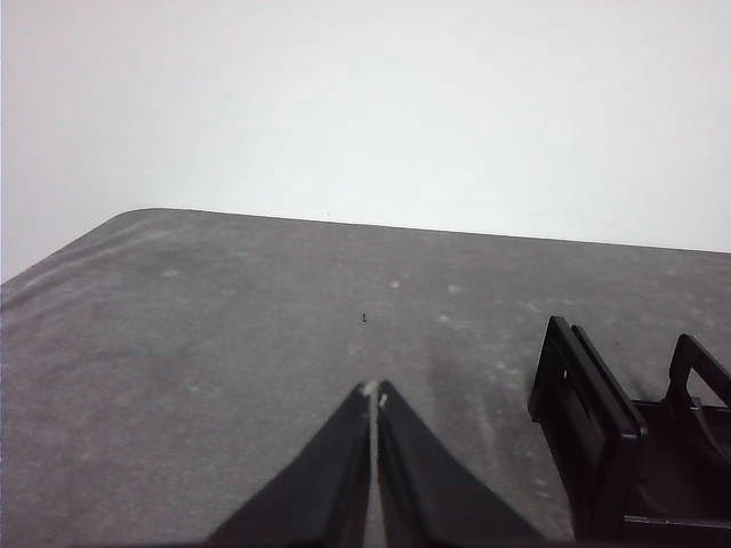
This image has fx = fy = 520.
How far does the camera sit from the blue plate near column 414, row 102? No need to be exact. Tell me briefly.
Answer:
I don't see a blue plate.
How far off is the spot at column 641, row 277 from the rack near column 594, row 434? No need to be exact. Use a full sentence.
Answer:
The 3D distance between the rack near column 594, row 434 and the spot at column 641, row 277 comes to 422 mm.
